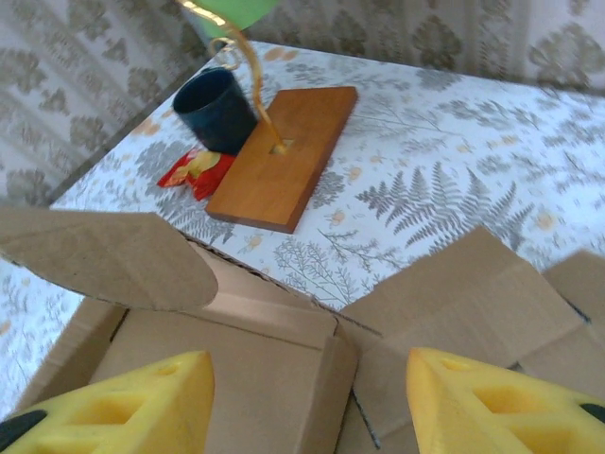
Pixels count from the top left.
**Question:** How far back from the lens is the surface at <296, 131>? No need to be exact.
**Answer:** 45 cm.

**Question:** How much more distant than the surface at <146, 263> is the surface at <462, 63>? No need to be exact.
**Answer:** 32 cm.

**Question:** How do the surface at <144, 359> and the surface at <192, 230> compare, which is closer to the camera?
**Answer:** The surface at <144, 359>.

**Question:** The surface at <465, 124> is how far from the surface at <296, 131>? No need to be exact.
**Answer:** 19 cm.

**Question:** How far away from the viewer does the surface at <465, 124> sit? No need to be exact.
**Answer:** 38 cm.

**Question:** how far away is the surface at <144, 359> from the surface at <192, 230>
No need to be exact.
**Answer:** 16 cm.

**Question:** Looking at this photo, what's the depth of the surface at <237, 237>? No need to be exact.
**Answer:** 42 cm.

